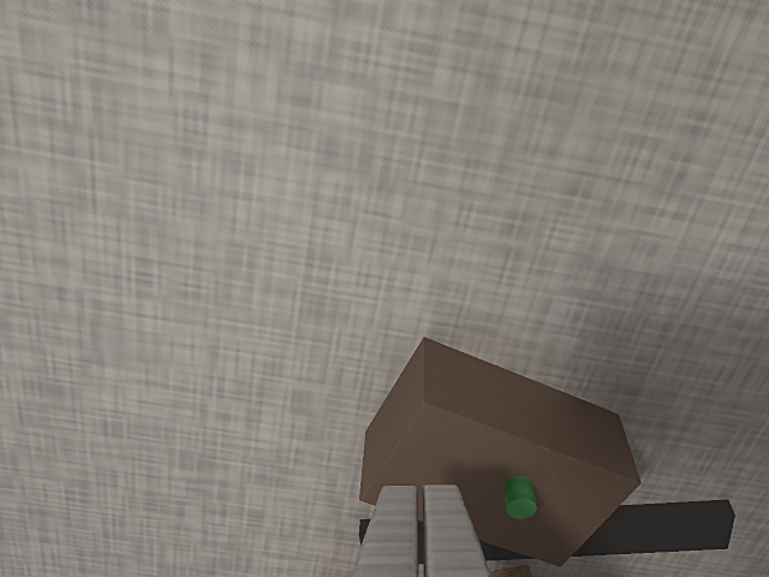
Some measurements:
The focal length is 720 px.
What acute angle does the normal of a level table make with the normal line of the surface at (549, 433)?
Roughly 90 deg
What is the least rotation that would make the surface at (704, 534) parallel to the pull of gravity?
Roughly 90 deg
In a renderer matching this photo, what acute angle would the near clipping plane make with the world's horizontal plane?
Roughly 33 deg
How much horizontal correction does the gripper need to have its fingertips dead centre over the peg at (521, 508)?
Roughly 3.9 cm
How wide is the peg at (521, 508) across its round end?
Roughly 0.7 cm
